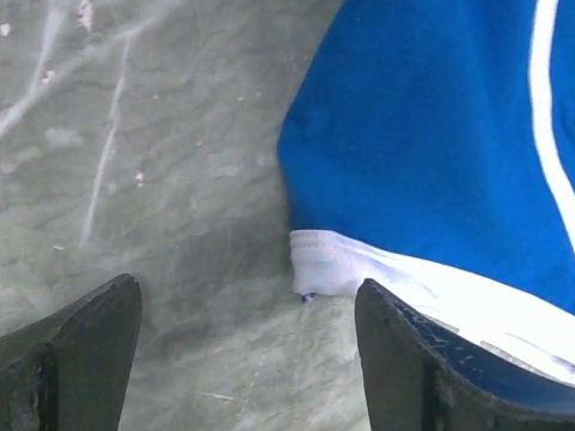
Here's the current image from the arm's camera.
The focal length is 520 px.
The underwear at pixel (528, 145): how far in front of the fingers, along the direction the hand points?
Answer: 6.0 centimeters
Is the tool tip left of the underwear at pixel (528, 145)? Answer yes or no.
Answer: yes
